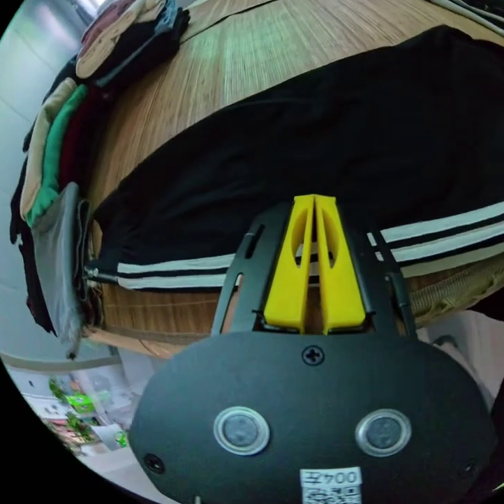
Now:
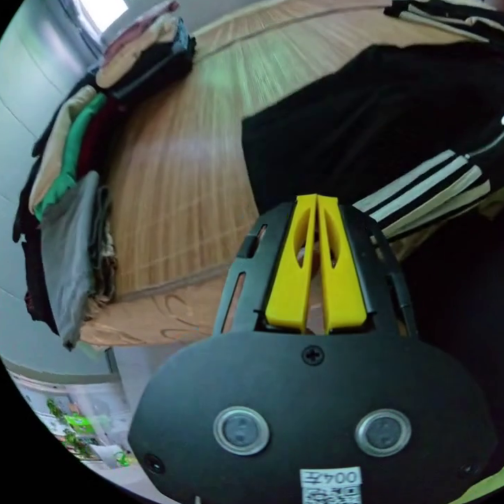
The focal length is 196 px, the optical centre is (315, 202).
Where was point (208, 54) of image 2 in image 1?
[198, 31]
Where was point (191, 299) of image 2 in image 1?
[170, 347]
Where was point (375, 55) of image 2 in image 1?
[401, 53]
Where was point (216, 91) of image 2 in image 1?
[195, 84]
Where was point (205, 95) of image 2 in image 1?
[183, 89]
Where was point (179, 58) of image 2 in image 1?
[162, 39]
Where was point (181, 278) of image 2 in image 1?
[157, 328]
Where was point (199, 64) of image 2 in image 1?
[187, 43]
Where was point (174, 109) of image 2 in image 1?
[152, 104]
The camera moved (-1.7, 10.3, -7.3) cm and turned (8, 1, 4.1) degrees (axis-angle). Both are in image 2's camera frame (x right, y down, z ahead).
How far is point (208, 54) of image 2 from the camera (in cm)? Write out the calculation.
In image 1: (198, 31)
Lens distortion: too large to triangulate
Depth: about 59.1 cm
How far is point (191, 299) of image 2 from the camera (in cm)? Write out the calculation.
In image 1: (170, 347)
Lens distortion: too large to triangulate
Depth: about 22.2 cm
